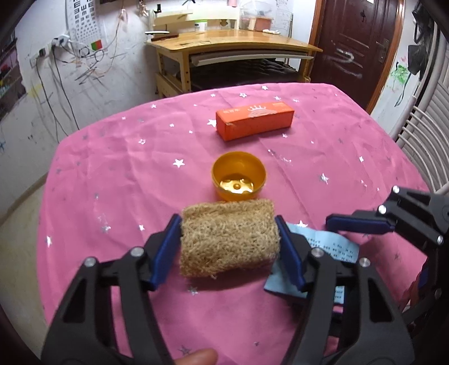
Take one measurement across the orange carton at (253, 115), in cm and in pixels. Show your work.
True size ≈ 3.4 cm
Edges: (252, 104), (257, 134)
Size in the image = √((257 − 252)² + (134 − 104)²) = 30 px
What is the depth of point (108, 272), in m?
0.061
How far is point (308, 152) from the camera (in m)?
0.175
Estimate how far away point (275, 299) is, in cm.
9.1
